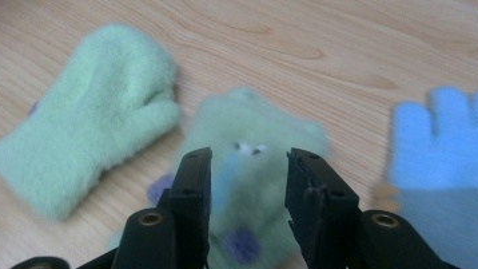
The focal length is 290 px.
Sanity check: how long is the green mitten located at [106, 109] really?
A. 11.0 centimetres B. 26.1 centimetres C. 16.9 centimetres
A. 11.0 centimetres
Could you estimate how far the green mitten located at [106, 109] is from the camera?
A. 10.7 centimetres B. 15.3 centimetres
B. 15.3 centimetres
